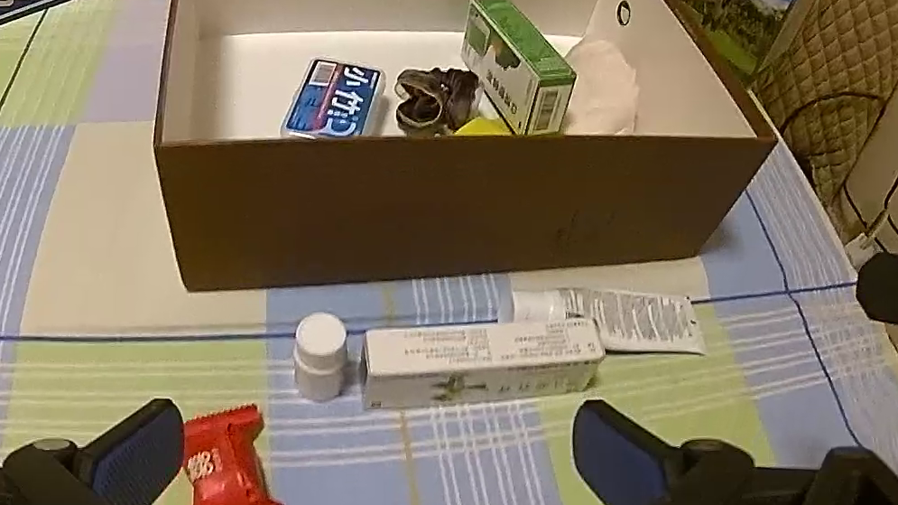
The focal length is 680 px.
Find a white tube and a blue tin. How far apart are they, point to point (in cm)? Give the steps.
White tube: at (614, 316), depth: about 39.4 cm
Blue tin: at (331, 99), depth: about 44.0 cm
Gap in the image plane: about 22.4 cm
Depth gap = 44.0 - 39.4 = 4.6 cm
Total distance = sqrt(gap in the image plane^2 + depth gap^2) = sqrt(22.4^2 + 4.6^2) = 22.9 cm
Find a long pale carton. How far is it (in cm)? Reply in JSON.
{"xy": [480, 370], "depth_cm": 33.5}
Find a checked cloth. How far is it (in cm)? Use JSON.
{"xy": [36, 233], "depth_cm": 39.0}
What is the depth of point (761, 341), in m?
0.404
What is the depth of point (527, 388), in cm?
35.8
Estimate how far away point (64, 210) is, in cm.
40.4
